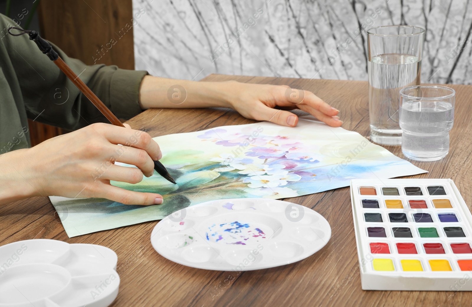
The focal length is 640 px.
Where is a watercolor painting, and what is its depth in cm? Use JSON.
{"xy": [239, 170], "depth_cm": 72.8}
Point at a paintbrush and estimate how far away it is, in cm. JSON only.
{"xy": [83, 88], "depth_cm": 67.5}
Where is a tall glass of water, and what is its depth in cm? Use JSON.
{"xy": [391, 76], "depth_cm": 78.9}
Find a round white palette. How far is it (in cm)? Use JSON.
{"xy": [241, 233], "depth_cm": 59.9}
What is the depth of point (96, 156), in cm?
66.0
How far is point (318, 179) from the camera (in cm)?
70.2
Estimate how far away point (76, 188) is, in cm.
66.3
